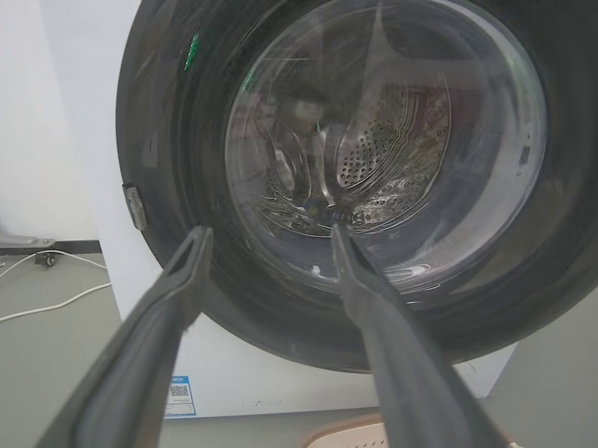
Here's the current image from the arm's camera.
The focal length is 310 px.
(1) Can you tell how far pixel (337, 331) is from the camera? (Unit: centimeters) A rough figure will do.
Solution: Roughly 40 cm.
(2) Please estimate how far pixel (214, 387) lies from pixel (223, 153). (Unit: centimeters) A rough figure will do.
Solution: I'd say 39 cm.
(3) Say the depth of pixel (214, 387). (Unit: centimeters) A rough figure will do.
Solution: That's 49 cm.
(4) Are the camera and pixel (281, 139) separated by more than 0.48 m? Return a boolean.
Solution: false
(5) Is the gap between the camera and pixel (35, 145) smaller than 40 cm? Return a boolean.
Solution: false
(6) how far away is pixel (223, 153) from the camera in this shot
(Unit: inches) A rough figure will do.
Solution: Close to 13 in.
